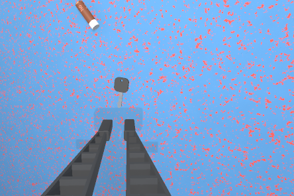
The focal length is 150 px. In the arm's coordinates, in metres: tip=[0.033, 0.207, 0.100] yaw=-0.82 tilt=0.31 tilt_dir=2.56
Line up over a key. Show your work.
Key: pixel (120, 88)
Spot straight below the gripper: (140, 95)
Gap right in the picture ≈ -0.034 m
Gap up in the picture ≈ 0.012 m
Picture right, in the arm's axes = (cos(yaw), sin(yaw)) = (cos(-0.82), sin(-0.82)) = (0.682, -0.731)
Picture up, in the arm's axes = (-sin(yaw), cos(yaw)) = (0.731, 0.682)
Move = gap right * picture right + gap up * picture up = -0.034 * (0.682, -0.731) + 0.012 * (0.731, 0.682) = (-0.014, 0.033) m
Target = tip + move = (0.033, 0.207) + (-0.014, 0.033) = (0.019, 0.240) m
Distance to move = sqrt((-0.014)^2 + 0.033^2) = 0.036 m
Already lined up (within 0.02 m)? 0.036 >= 0.02, so no
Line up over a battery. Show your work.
Battery: pixel (86, 14)
Spot straight below the gripper: (140, 95)
Gap right in the picture ≈ -0.087 m
Gap up in the picture ≈ 0.135 m
Picture right, in the arm's axes = (cos(yaw), sin(yaw)) = (cos(-0.82), sin(-0.82)) = (0.682, -0.731)
Picture up, in the arm's axes = (-sin(yaw), cos(yaw)) = (0.731, 0.682)
Move = gap right * picture right + gap up * picture up = -0.087 * (0.682, -0.731) + 0.135 * (0.731, 0.682) = (0.039, 0.156) m
Target = tip + move = (0.033, 0.207) + (0.039, 0.156) = (0.072, 0.363) m
Distance to move = sqrt(0.039^2 + 0.156^2) = 0.161 m
Already lined up (within 0.02 m)? 0.161 >= 0.02, so no
